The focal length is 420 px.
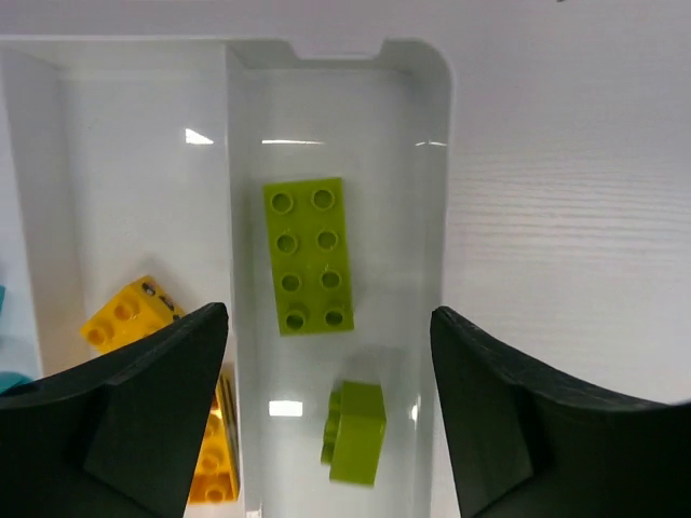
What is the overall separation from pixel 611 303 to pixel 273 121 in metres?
0.168

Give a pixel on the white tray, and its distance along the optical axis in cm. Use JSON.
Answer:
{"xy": [431, 76], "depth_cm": 16.9}

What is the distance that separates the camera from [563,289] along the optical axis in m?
0.187

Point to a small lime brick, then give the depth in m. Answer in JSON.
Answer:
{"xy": [356, 433], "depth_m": 0.168}

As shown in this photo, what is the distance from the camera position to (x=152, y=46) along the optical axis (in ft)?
0.543

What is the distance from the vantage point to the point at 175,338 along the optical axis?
109 mm

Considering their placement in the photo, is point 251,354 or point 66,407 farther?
point 251,354

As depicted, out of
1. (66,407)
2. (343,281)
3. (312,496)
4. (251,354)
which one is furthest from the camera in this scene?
(312,496)

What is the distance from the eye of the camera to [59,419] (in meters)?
0.063

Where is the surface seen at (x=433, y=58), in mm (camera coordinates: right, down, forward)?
(37, -83, 168)

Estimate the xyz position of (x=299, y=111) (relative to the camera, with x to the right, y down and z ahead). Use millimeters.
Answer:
(-17, -63, 172)

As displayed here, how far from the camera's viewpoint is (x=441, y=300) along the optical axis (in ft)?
0.619

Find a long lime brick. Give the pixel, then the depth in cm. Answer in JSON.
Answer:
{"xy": [310, 256], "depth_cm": 16.3}

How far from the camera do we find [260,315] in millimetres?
189

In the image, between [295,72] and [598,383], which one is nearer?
[295,72]

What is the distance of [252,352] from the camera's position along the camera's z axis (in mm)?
189

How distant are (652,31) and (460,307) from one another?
0.439 ft

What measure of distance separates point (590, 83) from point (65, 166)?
222 millimetres

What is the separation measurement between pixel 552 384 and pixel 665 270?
0.487ft

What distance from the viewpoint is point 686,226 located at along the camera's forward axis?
0.591 feet
